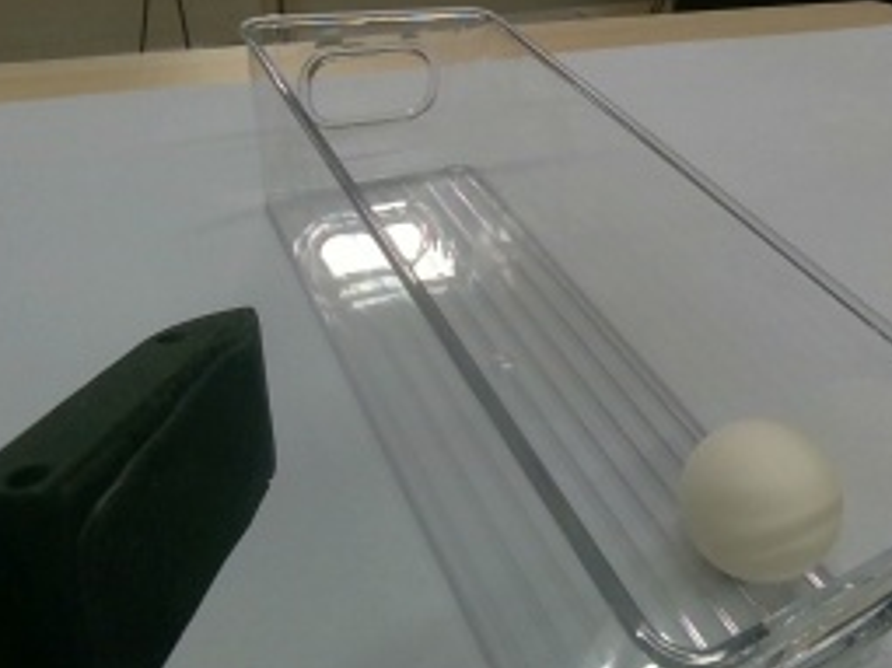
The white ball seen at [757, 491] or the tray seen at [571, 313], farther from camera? The tray is more distant.
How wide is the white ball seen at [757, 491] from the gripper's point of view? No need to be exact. Around 0.04 m, I'd say.
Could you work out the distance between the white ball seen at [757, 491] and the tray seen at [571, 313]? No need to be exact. They're about 0.12 m apart.
